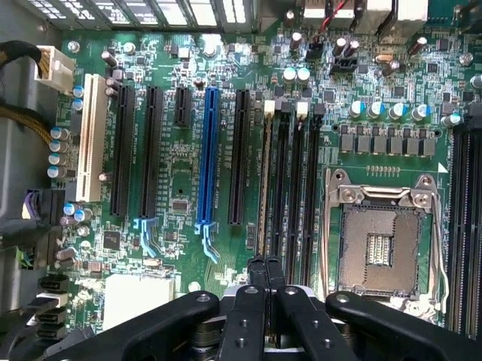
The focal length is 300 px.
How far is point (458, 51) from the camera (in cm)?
19.4
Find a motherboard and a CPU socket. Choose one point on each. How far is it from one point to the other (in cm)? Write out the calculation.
Motherboard: at (181, 174), depth ≈ 20.5 cm
CPU socket: at (381, 241), depth ≈ 19.2 cm
Offset across the image ≈ 14.0 cm
Depth offset = 20.5 − 19.2 = 1.3 cm
Straight-line distance = √(offset across the image² + depth offset²) = √(14.0² + 1.3²) = 14.1 cm
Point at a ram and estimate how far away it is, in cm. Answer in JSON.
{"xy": [265, 181], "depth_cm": 19.9}
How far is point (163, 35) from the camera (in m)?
0.208
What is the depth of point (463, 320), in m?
0.186
